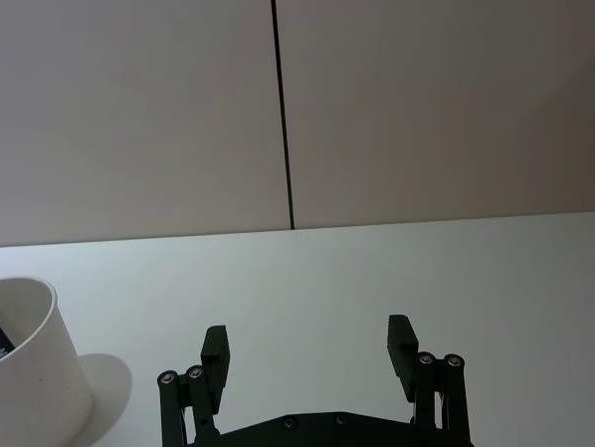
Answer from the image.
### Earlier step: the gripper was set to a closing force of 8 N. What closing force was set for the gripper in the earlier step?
8 N

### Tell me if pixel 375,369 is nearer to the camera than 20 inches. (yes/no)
yes

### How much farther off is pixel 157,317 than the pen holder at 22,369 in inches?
About 6.0 inches.

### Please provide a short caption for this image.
Open gripper over a bare tabletop

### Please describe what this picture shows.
A black two-fingered gripper is open above a plain white surface, with a white round container at the left and a pale panelled wall behind.

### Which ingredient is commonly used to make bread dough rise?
Yeast

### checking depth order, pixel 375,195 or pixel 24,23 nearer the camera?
Pixel 24,23, by the look of it.

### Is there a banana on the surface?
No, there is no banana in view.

